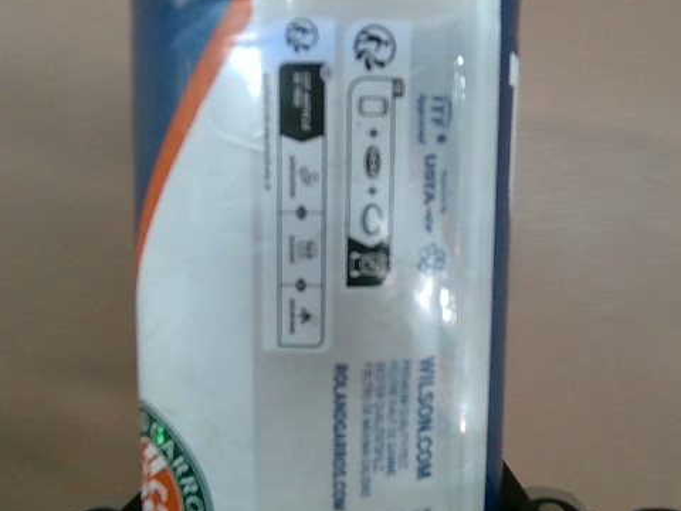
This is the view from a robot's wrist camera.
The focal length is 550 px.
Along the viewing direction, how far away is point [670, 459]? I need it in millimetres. Somewhere near 238 millimetres.
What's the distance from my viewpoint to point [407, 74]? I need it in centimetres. I'd estimate 8.1 centimetres.
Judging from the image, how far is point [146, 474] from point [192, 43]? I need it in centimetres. About 7.1 centimetres apart.
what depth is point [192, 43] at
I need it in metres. Somewhere near 0.082 metres.
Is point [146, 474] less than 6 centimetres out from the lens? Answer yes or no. No
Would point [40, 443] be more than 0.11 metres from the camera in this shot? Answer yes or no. Yes
